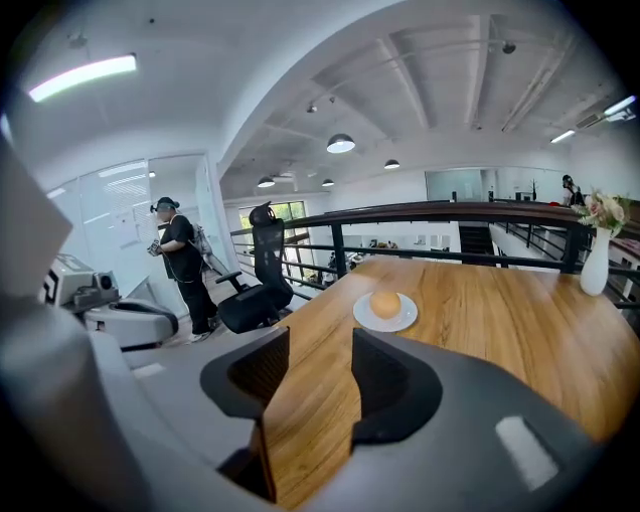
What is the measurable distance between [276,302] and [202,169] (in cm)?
267.2

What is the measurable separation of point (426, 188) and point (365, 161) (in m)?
2.60

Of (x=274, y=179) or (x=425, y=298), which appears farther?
(x=274, y=179)

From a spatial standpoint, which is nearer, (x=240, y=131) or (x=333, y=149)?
(x=240, y=131)

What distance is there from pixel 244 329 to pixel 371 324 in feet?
2.90

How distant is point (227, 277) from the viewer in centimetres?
121.2

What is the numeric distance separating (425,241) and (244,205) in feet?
21.58

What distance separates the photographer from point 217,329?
4.990 ft

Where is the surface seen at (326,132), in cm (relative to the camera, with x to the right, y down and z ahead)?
(19.7, -377.7, 386.2)

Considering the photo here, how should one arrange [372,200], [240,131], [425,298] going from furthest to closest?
[372,200] → [240,131] → [425,298]

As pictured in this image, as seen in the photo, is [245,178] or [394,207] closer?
[394,207]

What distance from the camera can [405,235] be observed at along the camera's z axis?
5064mm

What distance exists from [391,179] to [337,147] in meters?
3.90

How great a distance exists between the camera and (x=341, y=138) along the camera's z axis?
88.10 inches

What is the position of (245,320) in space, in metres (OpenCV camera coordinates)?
(-0.485, 0.418, 0.885)

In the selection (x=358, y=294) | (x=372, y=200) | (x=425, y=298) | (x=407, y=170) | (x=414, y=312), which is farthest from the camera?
(x=372, y=200)

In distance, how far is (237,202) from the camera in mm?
4875

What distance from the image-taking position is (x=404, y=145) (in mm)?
4289

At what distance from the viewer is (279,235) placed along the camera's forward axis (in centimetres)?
105.2

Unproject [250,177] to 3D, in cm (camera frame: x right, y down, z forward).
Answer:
(-255.9, -286.7, 489.8)

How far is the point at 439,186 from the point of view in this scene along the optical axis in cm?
422.4

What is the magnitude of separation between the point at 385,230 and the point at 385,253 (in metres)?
5.25

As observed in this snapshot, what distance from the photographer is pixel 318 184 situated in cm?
611.0
